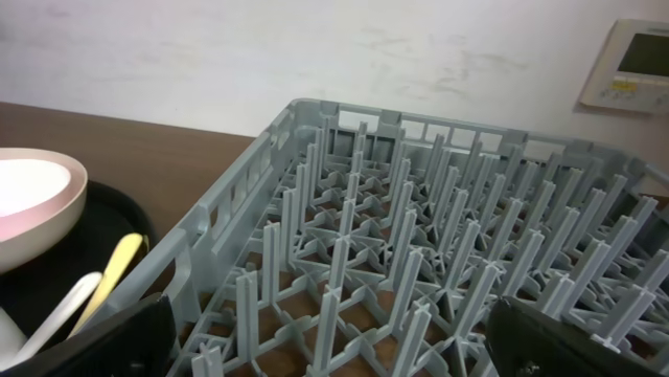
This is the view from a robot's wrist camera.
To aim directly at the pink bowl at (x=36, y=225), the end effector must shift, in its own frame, down.
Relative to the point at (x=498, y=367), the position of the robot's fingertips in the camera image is higher.
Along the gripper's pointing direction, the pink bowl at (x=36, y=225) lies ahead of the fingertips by 17.7 cm.
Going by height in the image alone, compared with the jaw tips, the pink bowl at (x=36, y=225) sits higher.
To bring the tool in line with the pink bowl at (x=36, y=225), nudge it left.
